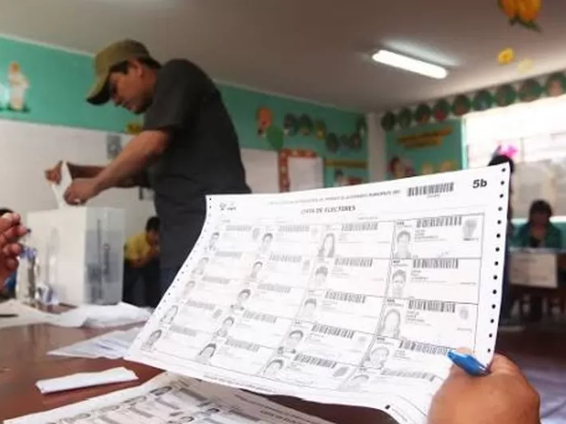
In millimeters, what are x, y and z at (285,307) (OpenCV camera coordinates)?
(2, 98, 545)

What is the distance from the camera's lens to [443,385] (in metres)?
0.40

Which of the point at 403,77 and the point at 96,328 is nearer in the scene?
the point at 96,328

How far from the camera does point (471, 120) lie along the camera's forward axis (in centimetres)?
618

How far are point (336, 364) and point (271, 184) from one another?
512 cm

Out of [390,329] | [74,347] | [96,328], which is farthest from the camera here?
[96,328]

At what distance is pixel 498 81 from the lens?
5.57 metres

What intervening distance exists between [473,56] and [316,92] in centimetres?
164

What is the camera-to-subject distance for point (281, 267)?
58cm

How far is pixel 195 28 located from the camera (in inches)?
150

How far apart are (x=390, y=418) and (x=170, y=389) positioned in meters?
0.25

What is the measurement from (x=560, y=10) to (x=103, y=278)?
3688 millimetres

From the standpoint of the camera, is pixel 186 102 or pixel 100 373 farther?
pixel 186 102

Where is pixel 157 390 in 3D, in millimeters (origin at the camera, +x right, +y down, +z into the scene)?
(-148, 210, 616)

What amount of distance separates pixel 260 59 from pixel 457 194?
14.1ft

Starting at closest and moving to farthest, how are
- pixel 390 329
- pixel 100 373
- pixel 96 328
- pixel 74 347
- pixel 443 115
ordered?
pixel 390 329 < pixel 100 373 < pixel 74 347 < pixel 96 328 < pixel 443 115

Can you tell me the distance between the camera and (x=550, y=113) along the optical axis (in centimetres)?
556

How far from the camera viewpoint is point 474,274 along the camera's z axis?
43cm

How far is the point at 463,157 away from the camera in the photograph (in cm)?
621

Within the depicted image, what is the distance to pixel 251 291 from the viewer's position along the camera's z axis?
58cm

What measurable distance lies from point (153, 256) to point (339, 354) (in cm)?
399

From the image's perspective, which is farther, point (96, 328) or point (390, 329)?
point (96, 328)

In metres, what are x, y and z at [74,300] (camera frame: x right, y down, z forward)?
(-0.63, 0.27, 1.56)
